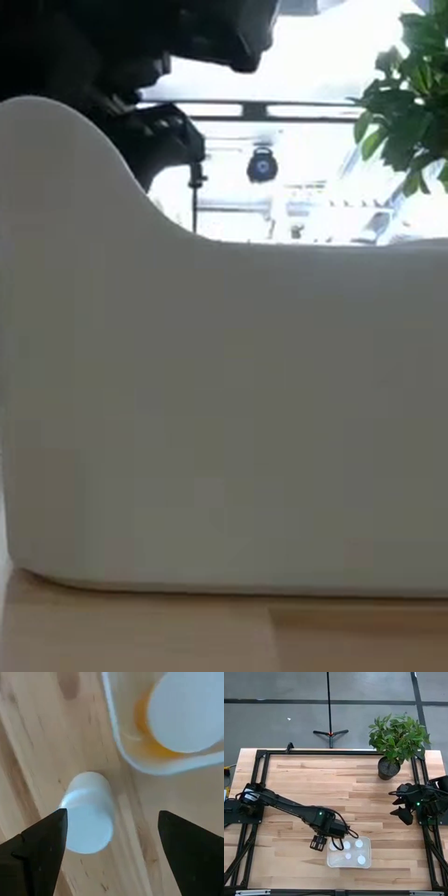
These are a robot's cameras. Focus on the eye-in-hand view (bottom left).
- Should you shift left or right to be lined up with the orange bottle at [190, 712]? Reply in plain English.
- The orange bottle at [190, 712] lies to the gripper's right.
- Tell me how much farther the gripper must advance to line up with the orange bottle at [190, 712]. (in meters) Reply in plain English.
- Along the gripper's pointing direction, the orange bottle at [190, 712] lies ahead of the fingertips by 0.014 m.
